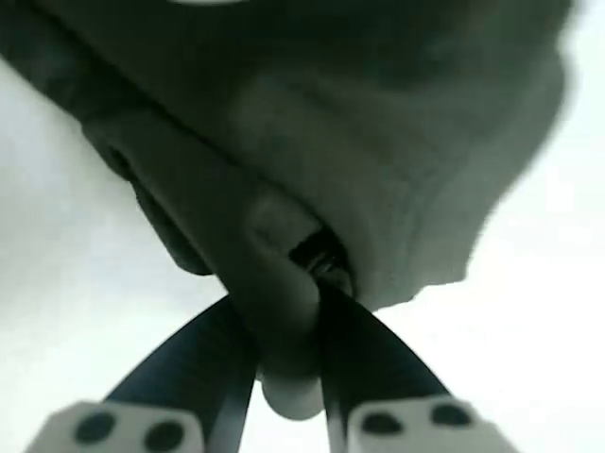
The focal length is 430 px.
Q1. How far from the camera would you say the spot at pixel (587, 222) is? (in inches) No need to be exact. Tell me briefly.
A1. I'd estimate 7 inches.

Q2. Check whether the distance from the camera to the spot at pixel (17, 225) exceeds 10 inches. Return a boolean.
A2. False

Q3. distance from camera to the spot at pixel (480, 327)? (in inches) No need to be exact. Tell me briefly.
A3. Roughly 7 inches.

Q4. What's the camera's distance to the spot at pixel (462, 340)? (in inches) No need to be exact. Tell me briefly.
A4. The depth is 7 inches.

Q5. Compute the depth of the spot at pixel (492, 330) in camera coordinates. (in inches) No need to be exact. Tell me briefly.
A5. Roughly 7 inches.

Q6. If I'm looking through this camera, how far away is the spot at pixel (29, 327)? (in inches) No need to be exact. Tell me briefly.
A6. Roughly 6 inches from the viewpoint.

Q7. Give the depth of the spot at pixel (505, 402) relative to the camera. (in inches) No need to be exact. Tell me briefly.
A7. Maybe 8 inches.

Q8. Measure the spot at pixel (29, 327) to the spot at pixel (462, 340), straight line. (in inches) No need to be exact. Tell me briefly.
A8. Around 6 inches, point to point.

